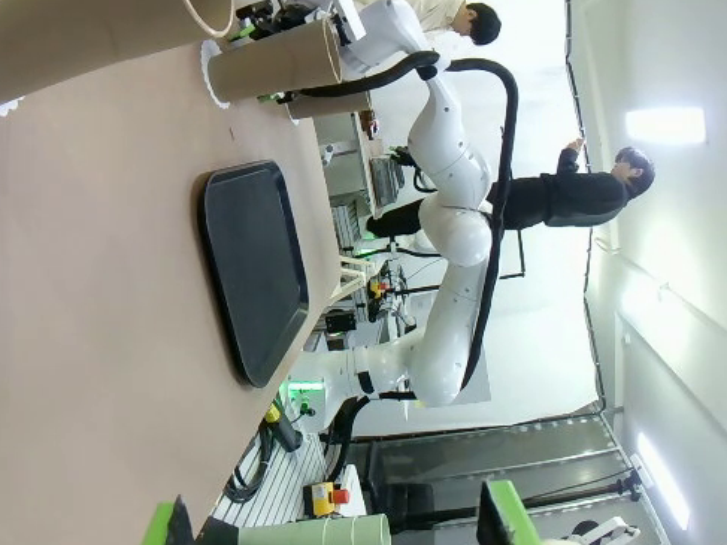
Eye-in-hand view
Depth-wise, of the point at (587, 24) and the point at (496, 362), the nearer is the point at (587, 24).
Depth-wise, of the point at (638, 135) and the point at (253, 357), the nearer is the point at (253, 357).
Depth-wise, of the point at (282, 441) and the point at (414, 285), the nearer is the point at (282, 441).
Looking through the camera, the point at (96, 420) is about 0.33 metres away.
